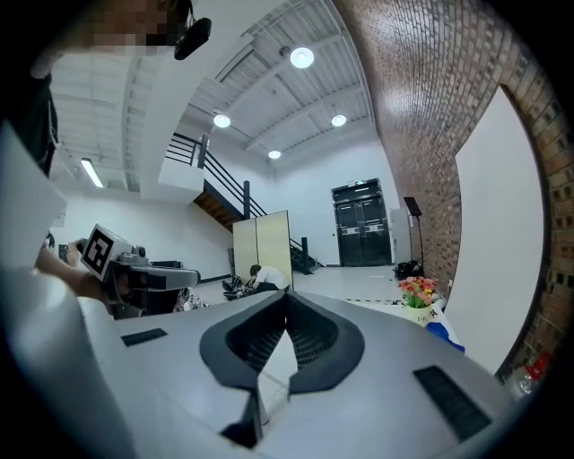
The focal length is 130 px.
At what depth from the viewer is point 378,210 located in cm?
442.9

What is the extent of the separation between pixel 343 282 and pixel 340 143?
5618 mm

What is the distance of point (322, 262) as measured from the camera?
17.975 ft

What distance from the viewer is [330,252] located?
5340mm

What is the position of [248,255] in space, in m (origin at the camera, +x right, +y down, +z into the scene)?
(-0.950, 0.760, 3.223)

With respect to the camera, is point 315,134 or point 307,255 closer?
point 307,255

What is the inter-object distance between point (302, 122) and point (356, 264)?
6.24 m

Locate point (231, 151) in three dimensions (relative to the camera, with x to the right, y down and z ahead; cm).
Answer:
(-239.4, -321.7, 515.8)

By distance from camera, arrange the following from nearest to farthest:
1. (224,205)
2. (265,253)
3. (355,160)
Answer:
(265,253)
(224,205)
(355,160)

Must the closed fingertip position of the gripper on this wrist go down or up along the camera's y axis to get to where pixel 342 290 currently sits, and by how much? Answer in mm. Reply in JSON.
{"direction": "down", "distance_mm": 1414}

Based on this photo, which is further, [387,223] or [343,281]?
[387,223]

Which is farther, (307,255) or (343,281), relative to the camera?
(307,255)

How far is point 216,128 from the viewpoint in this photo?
449.7cm

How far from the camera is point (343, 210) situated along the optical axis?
5.22 m

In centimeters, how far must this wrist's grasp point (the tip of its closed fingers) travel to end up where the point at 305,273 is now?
476.7

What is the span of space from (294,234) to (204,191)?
13.692 ft

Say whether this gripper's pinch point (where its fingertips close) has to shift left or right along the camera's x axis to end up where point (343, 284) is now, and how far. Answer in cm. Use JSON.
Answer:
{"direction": "right", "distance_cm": 144.9}

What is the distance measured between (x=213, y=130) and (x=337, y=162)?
5440 mm

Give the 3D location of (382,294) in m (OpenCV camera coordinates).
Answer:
(1.855, 1.350, 2.133)

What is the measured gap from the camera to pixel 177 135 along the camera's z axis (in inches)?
96.38

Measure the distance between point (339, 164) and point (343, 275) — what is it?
4.45 meters

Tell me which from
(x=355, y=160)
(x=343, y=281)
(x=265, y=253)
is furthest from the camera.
(x=355, y=160)

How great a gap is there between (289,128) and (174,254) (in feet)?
21.03

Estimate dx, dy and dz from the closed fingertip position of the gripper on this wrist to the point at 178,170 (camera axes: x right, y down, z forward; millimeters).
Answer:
(-2443, -1289, 2334)

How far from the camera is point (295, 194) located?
6.37m

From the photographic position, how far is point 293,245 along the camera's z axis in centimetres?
578.5

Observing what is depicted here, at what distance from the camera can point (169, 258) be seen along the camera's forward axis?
10.120ft
